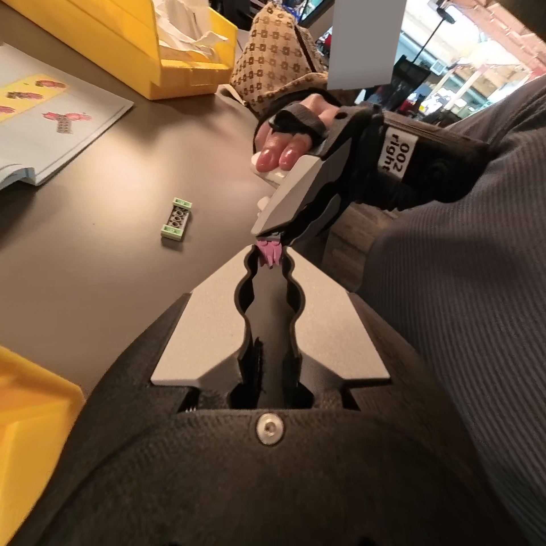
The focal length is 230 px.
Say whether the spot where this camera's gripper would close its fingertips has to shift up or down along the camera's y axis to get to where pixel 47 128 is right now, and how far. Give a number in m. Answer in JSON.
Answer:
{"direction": "up", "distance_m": 0.116}

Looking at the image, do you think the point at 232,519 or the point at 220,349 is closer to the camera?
the point at 232,519

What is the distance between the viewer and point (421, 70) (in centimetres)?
160.0

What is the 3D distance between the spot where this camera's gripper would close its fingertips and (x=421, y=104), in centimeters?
553.9

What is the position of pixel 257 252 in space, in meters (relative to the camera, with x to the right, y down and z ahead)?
(-0.010, -0.013, 0.144)

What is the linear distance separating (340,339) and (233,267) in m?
0.06

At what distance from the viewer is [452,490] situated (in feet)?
0.14

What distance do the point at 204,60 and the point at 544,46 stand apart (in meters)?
6.27

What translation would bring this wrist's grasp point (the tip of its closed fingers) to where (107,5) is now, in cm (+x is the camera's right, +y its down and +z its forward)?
(-18.7, -28.6, 10.6)

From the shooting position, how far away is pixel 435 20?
3896mm

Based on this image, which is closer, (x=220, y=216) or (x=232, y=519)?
(x=232, y=519)

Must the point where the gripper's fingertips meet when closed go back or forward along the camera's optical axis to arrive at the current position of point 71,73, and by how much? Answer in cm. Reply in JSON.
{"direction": "forward", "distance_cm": 12.3}

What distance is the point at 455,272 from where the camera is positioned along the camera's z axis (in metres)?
0.18

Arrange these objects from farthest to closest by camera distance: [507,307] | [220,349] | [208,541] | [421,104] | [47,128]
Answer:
1. [421,104]
2. [47,128]
3. [507,307]
4. [220,349]
5. [208,541]

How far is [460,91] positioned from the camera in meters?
4.19

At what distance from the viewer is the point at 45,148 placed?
0.19 meters

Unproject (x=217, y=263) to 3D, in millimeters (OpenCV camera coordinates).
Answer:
(-50, -8, 205)

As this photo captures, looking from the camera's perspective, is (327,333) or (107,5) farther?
(107,5)

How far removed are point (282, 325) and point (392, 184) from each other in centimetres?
17.2

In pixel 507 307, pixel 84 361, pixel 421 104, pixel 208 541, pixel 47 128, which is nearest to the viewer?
pixel 208 541

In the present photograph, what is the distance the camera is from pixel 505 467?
124 mm

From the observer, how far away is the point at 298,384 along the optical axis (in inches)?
6.72

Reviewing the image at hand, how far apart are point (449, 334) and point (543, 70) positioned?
21.613 feet

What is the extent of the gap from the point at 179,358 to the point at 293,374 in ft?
0.41

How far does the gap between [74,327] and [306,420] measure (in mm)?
145

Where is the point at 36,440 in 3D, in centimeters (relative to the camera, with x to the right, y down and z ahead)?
(-7.0, 5.0, 6.8)

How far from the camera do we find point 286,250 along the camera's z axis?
5.04 inches
